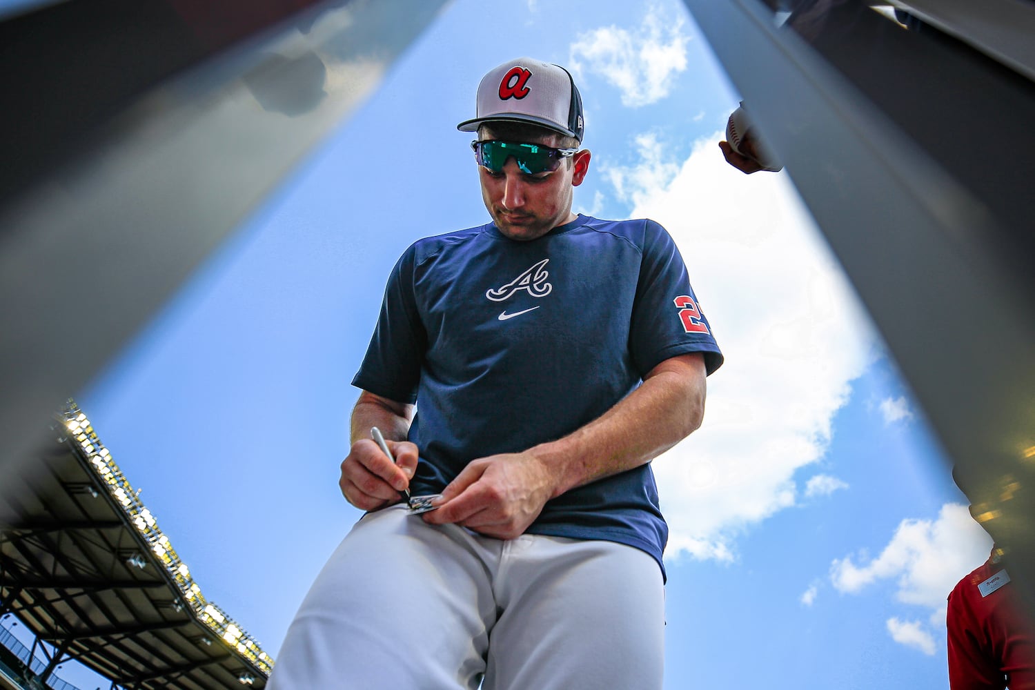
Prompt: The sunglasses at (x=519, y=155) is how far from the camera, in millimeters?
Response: about 1248 millimeters

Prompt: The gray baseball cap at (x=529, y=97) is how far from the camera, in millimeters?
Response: about 1257 millimeters

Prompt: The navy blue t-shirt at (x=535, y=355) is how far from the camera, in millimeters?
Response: about 1103 millimeters

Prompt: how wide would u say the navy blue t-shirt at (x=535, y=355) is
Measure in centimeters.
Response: about 49.7 centimeters

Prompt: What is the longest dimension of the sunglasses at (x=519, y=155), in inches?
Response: about 6.1 inches

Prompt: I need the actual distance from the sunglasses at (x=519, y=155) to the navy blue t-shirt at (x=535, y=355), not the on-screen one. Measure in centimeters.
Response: about 34.3 centimeters

